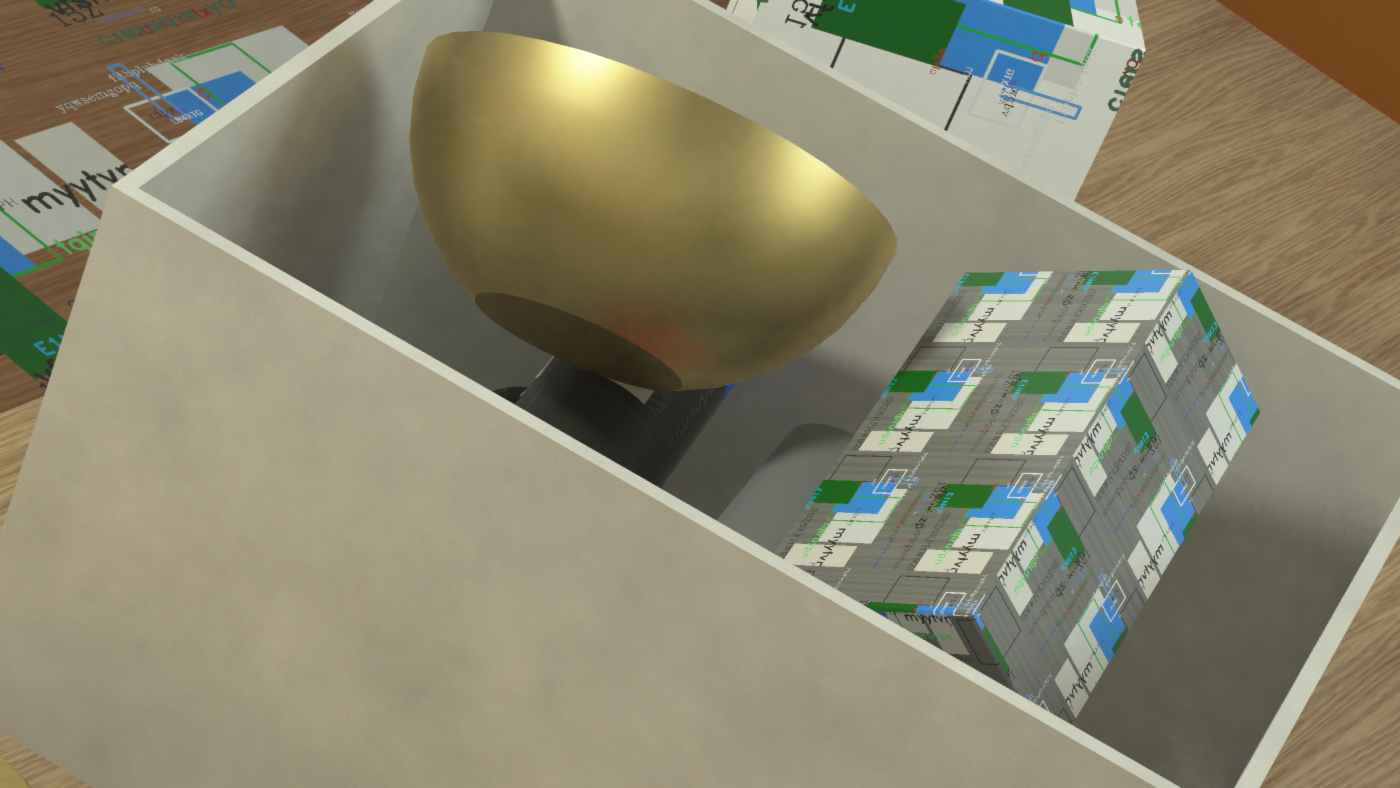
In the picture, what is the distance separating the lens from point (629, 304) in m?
1.307

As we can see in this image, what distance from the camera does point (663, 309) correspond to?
130.8 centimetres

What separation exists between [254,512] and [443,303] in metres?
0.311

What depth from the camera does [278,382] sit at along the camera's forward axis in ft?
4.053

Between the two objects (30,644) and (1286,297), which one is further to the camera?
(1286,297)

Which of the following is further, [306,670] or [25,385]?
[25,385]

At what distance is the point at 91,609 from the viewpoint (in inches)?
51.38

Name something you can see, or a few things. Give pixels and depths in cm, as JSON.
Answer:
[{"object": "box", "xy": [1033, 472], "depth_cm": 127.1}]

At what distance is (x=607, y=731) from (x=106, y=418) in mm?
192

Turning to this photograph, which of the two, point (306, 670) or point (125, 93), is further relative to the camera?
point (125, 93)

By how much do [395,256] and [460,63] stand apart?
0.808 feet

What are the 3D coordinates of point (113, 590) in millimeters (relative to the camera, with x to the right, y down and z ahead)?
(-194, 65, 1298)

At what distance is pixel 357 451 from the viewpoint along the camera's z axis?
1234 millimetres

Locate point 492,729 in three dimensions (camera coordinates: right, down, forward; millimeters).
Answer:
(-67, 108, 1259)

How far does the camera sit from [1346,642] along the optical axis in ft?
5.512

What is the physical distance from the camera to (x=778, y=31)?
158.8cm

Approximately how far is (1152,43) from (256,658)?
3.017 feet

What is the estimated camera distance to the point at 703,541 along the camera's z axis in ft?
3.924
